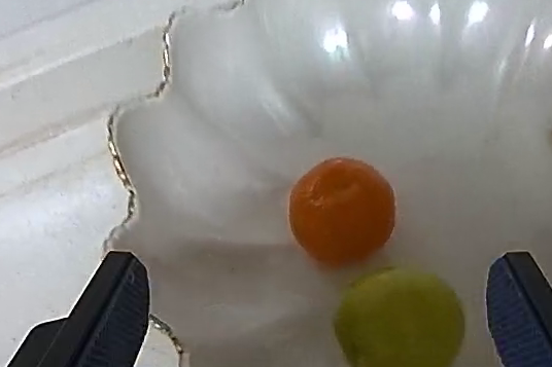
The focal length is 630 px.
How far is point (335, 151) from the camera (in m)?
0.312
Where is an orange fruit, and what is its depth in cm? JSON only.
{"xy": [344, 200], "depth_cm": 25.1}
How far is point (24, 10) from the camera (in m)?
0.299
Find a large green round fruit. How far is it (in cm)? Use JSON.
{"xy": [402, 322], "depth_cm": 20.8}
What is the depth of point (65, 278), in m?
0.278
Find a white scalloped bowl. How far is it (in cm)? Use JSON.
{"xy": [418, 62], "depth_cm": 33.6}
